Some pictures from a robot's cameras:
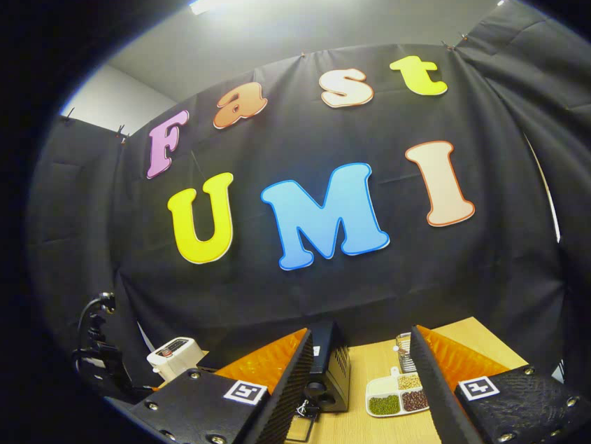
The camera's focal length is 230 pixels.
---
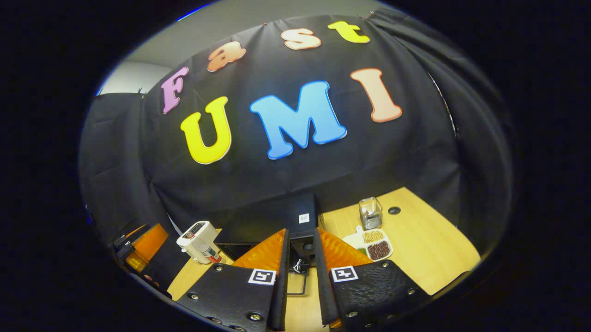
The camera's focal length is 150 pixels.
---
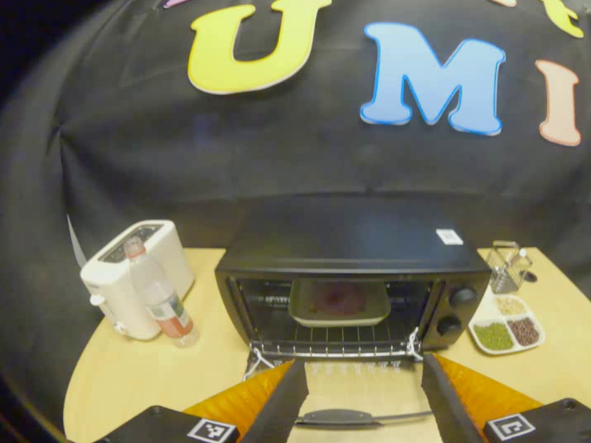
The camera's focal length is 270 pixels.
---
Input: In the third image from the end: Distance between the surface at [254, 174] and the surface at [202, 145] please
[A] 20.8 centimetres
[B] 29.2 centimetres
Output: B
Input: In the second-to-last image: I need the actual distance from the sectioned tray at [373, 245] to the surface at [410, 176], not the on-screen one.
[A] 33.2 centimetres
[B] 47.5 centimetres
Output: B
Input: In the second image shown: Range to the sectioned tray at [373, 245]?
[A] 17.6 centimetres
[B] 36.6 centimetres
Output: B
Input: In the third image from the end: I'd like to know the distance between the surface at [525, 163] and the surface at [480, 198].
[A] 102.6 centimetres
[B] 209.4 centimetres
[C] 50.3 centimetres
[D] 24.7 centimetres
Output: D
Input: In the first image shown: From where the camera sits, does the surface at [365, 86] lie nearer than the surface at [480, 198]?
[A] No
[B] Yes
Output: A
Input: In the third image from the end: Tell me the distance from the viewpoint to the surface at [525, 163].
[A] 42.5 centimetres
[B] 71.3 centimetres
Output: A
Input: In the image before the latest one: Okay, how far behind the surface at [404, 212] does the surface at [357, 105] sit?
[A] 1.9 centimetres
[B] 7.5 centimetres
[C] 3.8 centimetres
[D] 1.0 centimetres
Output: B
